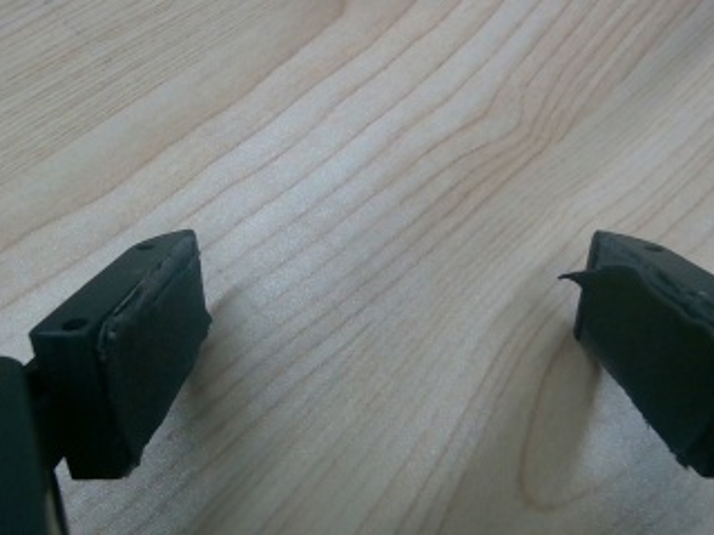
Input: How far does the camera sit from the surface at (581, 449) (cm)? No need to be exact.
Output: Around 9 cm
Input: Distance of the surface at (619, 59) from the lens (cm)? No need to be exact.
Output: Around 13 cm
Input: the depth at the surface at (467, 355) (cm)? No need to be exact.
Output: Around 10 cm
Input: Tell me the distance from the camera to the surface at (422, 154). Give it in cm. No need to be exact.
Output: Around 12 cm
